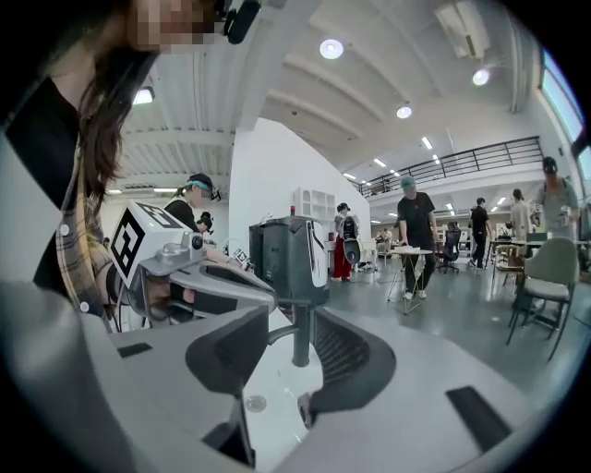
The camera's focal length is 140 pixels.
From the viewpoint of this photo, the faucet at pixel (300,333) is 29 centimeters away.
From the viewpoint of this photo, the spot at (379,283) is 220 centimeters away.
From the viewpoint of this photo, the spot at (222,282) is 13 centimeters away.
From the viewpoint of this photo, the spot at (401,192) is 419 centimeters away.
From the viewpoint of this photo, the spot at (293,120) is 440 centimeters away.
